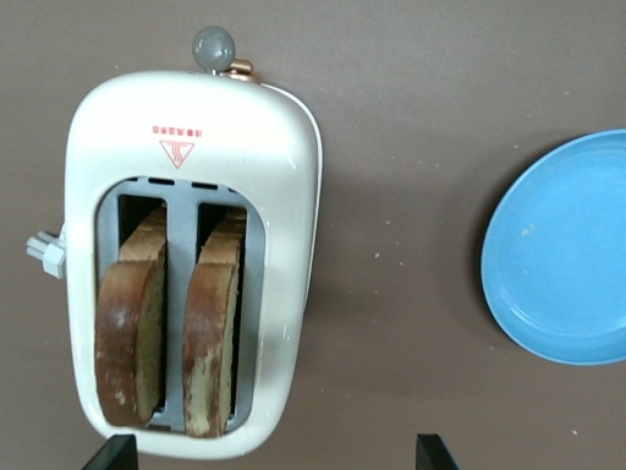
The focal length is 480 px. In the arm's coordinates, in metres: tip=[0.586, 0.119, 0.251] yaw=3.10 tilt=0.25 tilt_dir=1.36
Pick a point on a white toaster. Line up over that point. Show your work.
White toaster: at (286, 186)
Where the gripper would land: (296, 321)
Gap right in the picture: about -0.003 m
Gap up in the picture: about 0.073 m
Picture right, in the arm's axes = (cos(yaw), sin(yaw)) = (cos(3.10), sin(3.10)) = (-0.999, 0.042)
Picture up, in the arm's axes = (-sin(yaw), cos(yaw)) = (-0.042, -0.999)
Move = gap right * picture right + gap up * picture up = -0.003 * (-0.999, 0.042) + 0.073 * (-0.042, -0.999) = (0.000, -0.073) m
Target = tip + move = (0.586, 0.119) + (0.000, -0.073) = (0.586, 0.046) m
Distance to move = sqrt(0.000^2 + (-0.073)^2) = 0.073 m
Lined up before moving (within 0.02 m)? 0.073 >= 0.02, so no
